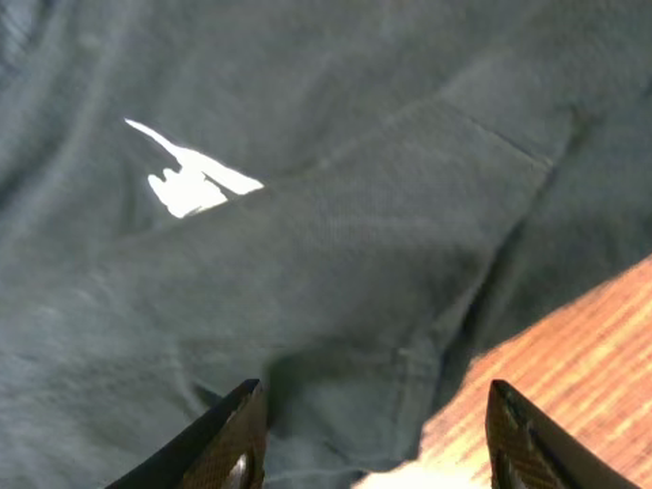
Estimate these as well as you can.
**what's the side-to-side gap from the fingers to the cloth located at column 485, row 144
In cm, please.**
2.7 cm right.

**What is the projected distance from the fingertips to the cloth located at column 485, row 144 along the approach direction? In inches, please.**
1.5 in.

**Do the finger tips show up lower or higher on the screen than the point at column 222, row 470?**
Higher.

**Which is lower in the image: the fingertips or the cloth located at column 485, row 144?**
The fingertips.

